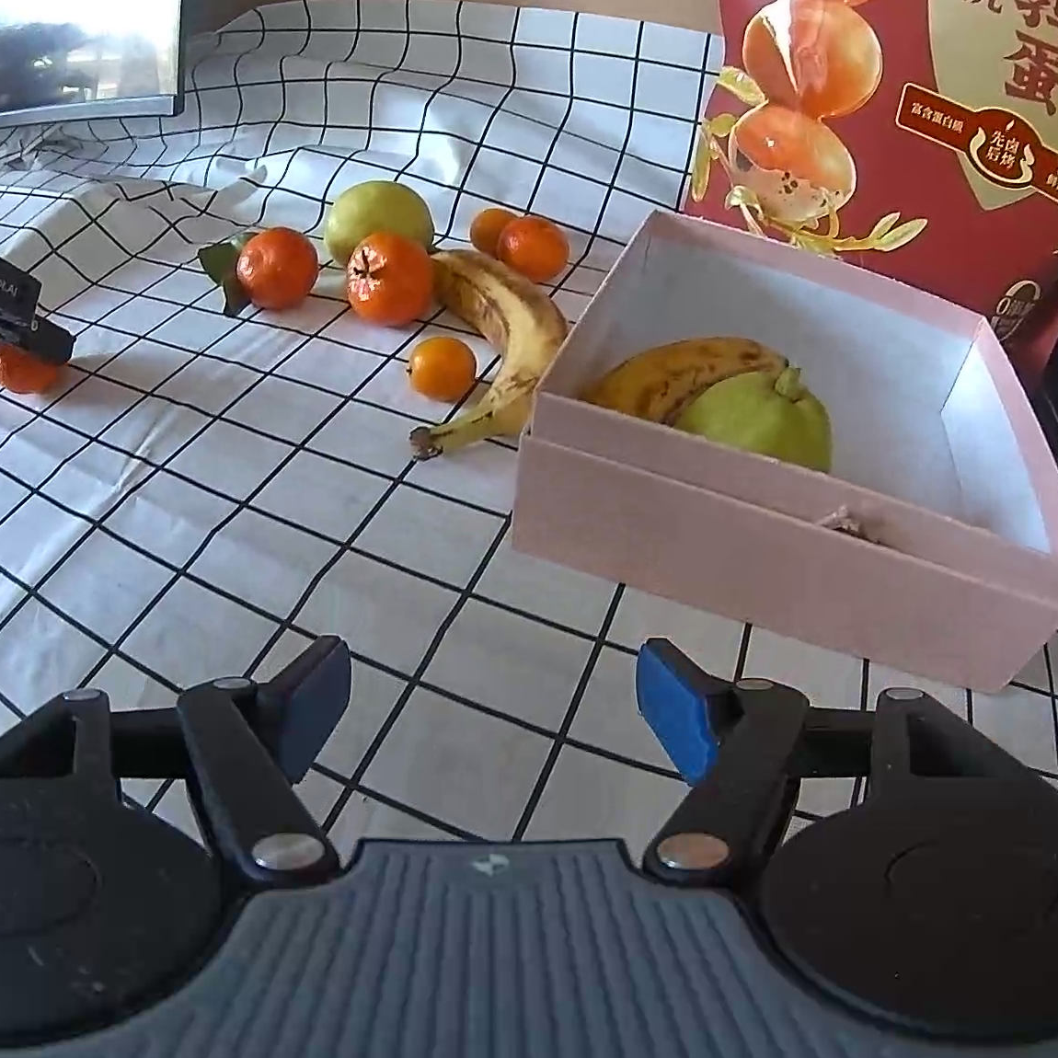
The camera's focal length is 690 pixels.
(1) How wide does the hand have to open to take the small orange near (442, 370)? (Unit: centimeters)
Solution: 3.0 centimeters
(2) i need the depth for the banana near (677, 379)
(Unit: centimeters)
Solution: Depth: 27.1 centimeters.
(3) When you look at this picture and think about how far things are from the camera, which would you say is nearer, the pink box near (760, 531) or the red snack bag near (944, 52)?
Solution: Going with the pink box.
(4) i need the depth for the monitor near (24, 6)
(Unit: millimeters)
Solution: Approximately 402 millimeters.
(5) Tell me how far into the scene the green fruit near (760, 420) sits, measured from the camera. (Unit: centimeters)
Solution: It's roughly 20.5 centimeters from the lens.
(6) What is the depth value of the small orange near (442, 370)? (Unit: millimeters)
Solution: Estimated at 293 millimeters.
